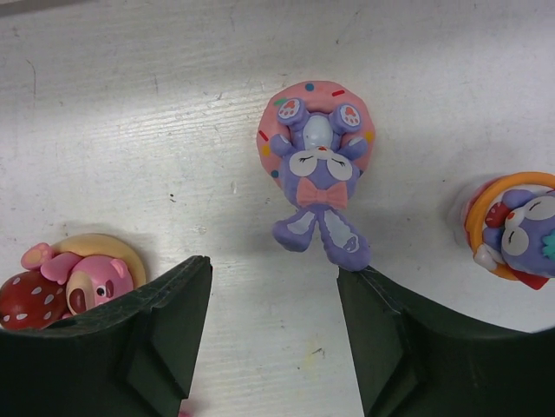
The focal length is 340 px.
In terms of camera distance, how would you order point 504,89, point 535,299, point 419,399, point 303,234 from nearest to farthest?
point 419,399, point 303,234, point 504,89, point 535,299

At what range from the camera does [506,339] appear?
43 mm

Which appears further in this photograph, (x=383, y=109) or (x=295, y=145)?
(x=383, y=109)

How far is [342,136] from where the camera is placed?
6.61 inches

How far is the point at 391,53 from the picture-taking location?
0.186m

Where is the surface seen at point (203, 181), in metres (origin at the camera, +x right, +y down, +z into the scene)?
(-0.042, -0.015, 0.198)

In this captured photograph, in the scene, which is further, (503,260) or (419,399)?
(503,260)

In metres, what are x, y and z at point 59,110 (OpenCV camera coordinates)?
(-0.122, -0.055, 0.191)

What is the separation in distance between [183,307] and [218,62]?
135 mm

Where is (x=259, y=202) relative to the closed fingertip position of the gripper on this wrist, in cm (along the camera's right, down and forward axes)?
(-0.6, -2.1, 5.1)

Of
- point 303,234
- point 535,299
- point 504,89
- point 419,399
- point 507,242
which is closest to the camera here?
point 419,399

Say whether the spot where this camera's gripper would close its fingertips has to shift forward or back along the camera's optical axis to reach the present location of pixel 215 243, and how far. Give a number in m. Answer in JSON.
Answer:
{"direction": "forward", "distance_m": 0.055}

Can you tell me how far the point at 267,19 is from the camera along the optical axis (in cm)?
18.3

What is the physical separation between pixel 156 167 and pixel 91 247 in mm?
56

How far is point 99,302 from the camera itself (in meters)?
0.173

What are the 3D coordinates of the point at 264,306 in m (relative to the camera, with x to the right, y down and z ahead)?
(-0.007, 0.061, 0.211)

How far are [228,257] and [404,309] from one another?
135 mm

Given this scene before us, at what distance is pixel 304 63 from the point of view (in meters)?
0.187

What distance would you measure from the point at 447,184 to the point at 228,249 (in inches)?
5.30

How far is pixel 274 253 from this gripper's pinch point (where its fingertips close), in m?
0.057

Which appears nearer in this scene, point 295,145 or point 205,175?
point 295,145

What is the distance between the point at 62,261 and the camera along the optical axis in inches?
6.81

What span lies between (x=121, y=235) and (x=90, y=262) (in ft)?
0.096

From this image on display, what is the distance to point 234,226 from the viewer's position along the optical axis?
7.96 inches

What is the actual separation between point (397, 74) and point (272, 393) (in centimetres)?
20.9

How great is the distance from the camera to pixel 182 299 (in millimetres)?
109

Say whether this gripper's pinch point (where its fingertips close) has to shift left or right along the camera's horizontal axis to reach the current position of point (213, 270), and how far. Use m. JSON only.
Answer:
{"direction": "left", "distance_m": 0.035}
